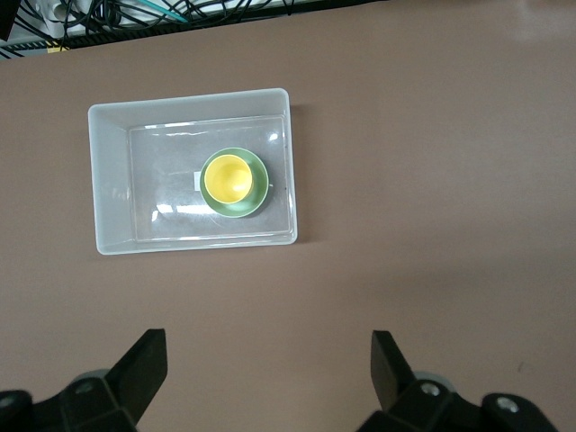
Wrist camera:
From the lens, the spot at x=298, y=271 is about 63.4 cm away.
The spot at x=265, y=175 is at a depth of 58.6 cm.
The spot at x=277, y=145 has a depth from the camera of 63.5 cm.
